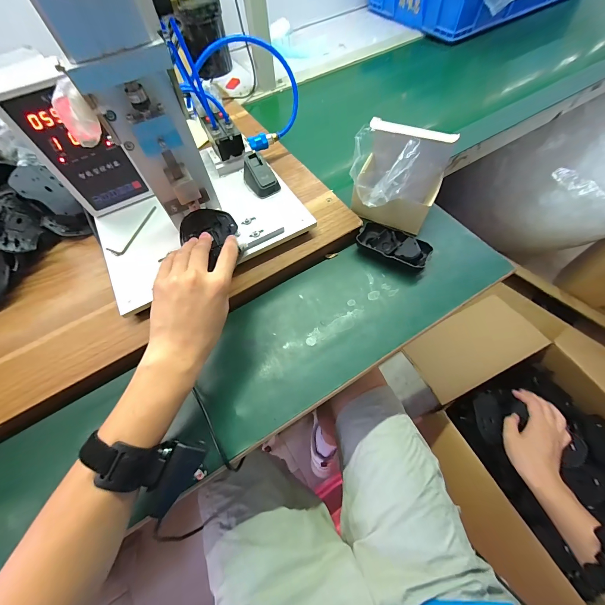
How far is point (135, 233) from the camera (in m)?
0.435
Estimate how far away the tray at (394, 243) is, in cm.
44.0
